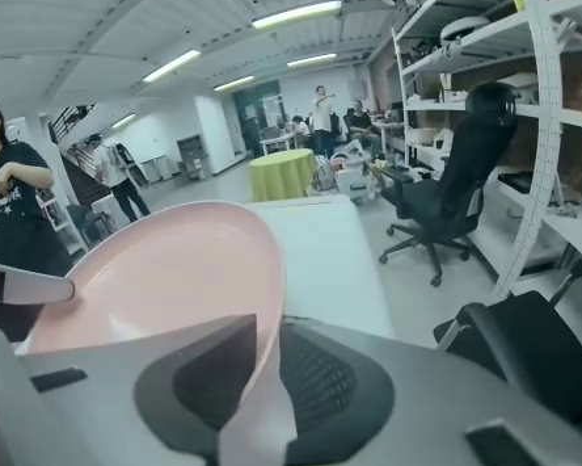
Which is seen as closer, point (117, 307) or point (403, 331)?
point (117, 307)

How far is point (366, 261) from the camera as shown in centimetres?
30.0

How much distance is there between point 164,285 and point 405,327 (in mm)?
1176

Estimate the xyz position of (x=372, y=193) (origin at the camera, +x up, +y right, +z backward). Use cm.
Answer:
(42.8, 92.2, -212.9)

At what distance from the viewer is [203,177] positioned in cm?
531.8

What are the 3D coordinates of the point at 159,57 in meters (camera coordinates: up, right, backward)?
(3.262, -2.372, -2.351)

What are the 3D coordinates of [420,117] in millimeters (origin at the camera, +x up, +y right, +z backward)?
(1846, 2193, -2703)

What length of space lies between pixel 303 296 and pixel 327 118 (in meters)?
3.858

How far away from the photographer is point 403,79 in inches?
72.53

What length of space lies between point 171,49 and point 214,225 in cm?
434.7

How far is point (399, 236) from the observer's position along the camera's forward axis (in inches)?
63.39

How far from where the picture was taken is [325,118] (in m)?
3.347

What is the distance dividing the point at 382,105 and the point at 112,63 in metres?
6.027

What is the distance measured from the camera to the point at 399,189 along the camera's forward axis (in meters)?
1.102

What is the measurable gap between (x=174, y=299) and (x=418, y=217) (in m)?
1.262

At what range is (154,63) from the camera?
8.084 ft

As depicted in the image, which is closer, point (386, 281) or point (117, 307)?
point (117, 307)

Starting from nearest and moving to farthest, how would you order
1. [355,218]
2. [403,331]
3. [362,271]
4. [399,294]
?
1. [362,271]
2. [355,218]
3. [403,331]
4. [399,294]

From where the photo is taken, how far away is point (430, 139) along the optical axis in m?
1.903

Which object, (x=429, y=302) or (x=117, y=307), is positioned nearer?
(x=117, y=307)

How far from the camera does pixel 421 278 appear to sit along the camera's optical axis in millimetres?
1194

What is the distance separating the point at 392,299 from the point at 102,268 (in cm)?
131.0

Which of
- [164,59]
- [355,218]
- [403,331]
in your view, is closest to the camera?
[355,218]
